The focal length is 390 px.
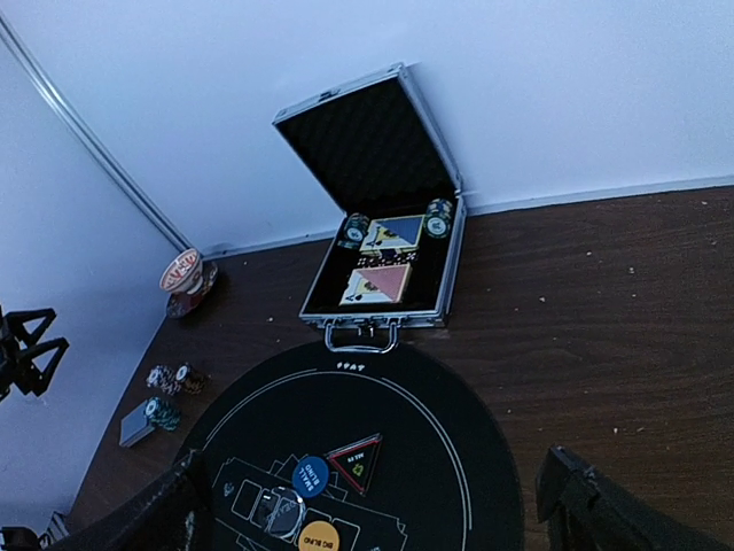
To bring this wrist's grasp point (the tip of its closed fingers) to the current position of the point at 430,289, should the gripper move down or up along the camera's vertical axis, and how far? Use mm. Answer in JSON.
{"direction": "up", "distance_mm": 34}

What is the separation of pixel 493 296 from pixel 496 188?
181 millimetres

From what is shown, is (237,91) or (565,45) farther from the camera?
(237,91)

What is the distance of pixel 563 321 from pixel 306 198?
47.2cm

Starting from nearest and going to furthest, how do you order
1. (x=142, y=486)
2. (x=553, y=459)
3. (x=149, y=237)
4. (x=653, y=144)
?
(x=553, y=459) < (x=653, y=144) < (x=142, y=486) < (x=149, y=237)

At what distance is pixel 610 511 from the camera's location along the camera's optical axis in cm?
5.8

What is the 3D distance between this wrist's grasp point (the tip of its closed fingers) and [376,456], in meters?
0.315

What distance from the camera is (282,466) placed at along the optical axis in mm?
413

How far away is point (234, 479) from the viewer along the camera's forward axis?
427 mm

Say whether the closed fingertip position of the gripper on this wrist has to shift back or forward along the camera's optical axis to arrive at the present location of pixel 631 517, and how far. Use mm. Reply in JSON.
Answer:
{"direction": "back", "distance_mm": 39}

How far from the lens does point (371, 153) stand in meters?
0.522

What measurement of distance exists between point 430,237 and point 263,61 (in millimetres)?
349

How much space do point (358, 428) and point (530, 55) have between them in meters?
0.469

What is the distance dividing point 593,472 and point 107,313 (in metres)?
0.922

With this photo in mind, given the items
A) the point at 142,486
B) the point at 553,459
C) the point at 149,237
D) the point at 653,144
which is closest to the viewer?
the point at 553,459

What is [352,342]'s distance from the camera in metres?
0.490

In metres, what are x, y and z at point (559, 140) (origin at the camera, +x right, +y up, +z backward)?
(0.241, 0.170, -0.445)

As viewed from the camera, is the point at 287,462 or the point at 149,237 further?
the point at 149,237

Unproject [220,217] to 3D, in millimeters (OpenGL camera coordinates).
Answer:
(-329, 119, -794)

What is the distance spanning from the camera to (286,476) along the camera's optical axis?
40.2 centimetres

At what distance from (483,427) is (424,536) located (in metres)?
0.119

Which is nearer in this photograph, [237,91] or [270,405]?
[270,405]

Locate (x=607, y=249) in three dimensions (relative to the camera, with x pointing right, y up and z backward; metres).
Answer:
(0.282, 0.027, -0.410)

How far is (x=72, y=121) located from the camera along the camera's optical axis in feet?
2.128

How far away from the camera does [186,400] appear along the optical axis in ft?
1.889

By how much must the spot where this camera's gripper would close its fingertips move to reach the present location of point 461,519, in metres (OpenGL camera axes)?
(0.078, -0.166, -0.201)

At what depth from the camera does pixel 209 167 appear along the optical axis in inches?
26.89
